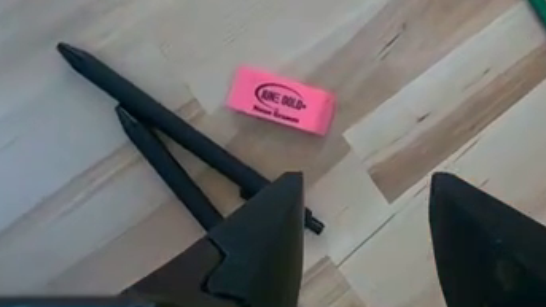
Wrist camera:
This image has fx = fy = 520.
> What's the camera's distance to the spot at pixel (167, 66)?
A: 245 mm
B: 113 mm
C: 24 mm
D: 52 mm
A
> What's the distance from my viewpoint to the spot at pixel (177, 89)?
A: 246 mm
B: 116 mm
A
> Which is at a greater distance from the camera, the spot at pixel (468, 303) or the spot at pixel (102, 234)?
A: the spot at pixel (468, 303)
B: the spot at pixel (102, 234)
B
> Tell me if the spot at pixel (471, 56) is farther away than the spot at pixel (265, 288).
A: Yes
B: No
A
